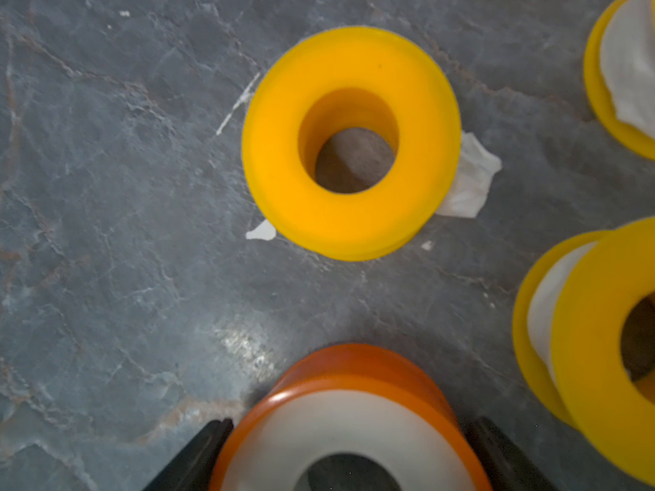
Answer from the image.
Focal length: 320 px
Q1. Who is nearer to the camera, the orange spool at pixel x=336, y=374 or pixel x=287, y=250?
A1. Comparing how far the orange spool at pixel x=336, y=374 and pixel x=287, y=250 are from the camera, the nearer is the orange spool at pixel x=336, y=374.

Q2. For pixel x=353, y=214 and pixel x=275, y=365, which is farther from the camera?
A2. As for pixel x=353, y=214 and pixel x=275, y=365, the farther away is pixel x=275, y=365.

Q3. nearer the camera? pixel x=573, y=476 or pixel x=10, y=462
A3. Looking at pixel x=573, y=476 and pixel x=10, y=462, what sits nearer the lens is pixel x=573, y=476.

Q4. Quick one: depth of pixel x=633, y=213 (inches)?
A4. The camera is separated from pixel x=633, y=213 by 3.6 inches.

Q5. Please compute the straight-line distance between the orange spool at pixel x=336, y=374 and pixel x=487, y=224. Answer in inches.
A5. The distance from the orange spool at pixel x=336, y=374 to pixel x=487, y=224 is 2.6 inches.

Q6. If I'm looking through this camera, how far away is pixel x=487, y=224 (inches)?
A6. In camera coordinates, pixel x=487, y=224 has a depth of 3.9 inches.

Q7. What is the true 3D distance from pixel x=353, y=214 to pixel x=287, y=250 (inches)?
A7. The real-world distance between pixel x=353, y=214 and pixel x=287, y=250 is approximately 1.4 inches.

